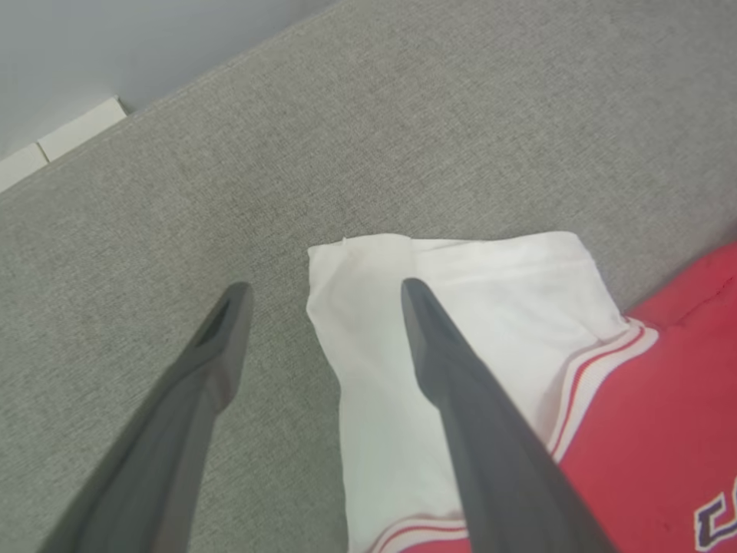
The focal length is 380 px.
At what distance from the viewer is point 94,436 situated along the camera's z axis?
15.7 cm

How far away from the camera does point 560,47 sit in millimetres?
212

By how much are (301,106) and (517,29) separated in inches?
5.25

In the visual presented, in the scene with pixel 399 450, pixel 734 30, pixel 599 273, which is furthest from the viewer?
pixel 734 30

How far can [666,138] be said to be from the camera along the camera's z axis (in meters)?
0.209

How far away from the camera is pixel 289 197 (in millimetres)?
182

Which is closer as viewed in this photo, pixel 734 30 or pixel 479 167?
pixel 479 167

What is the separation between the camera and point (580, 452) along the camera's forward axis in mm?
181

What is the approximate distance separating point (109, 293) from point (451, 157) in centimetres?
17.9

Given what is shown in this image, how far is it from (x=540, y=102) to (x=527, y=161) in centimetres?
3.7

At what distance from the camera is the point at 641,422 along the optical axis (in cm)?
18.7

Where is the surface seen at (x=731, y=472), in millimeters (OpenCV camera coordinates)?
(184, 100, 192)

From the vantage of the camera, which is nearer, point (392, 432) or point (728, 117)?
point (392, 432)

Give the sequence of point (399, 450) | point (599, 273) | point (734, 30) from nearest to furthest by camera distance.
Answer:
1. point (399, 450)
2. point (599, 273)
3. point (734, 30)

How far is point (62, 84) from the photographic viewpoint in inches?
11.42

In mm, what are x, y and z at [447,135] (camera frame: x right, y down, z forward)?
(42, -74, 196)

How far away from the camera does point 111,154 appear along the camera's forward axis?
0.179 m

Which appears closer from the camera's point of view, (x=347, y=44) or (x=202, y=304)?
(x=202, y=304)

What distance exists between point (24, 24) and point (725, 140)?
1.506 ft

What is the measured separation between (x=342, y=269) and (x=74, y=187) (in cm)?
14.1

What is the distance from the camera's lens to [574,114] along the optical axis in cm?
20.5

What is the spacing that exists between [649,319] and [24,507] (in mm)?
302

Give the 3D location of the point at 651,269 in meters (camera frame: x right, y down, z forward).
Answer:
(0.146, -0.004, 0.198)
